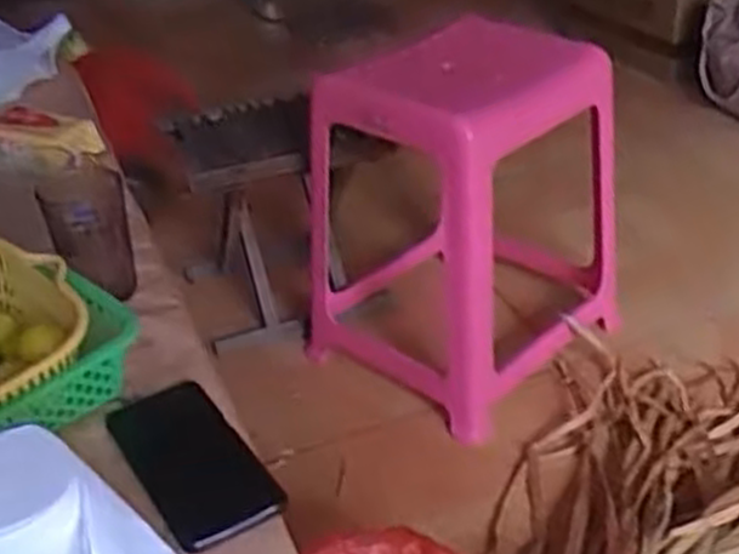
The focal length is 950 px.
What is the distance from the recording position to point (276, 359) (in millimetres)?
1427

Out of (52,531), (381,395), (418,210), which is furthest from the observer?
(418,210)

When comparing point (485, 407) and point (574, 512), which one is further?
point (485, 407)

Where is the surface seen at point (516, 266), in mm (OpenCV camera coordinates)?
(237, -18, 1528)

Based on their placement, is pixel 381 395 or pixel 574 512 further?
pixel 381 395

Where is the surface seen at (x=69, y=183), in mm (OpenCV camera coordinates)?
(-267, -83, 856)

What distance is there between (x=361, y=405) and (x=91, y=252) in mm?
625

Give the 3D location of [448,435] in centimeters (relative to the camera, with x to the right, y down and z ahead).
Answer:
(11.0, 22.2, 132.4)

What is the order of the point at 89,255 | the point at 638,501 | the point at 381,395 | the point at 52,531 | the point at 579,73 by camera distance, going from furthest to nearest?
the point at 381,395 > the point at 579,73 > the point at 638,501 > the point at 89,255 > the point at 52,531

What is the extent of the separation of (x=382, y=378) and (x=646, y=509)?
0.45 meters

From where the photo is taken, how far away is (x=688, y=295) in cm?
147.1

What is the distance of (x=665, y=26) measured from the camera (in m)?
2.24

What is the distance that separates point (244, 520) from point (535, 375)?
0.80 m

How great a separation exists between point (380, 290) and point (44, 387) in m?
0.91

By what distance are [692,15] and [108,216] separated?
1778 millimetres

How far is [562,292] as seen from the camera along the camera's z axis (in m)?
1.48

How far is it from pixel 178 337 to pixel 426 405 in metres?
0.62

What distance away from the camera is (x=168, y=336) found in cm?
81.6

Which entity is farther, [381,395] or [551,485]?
[381,395]

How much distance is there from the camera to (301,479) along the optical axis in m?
1.28

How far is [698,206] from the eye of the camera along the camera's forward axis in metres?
1.66

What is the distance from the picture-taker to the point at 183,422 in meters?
0.77

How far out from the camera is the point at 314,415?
135.0 cm
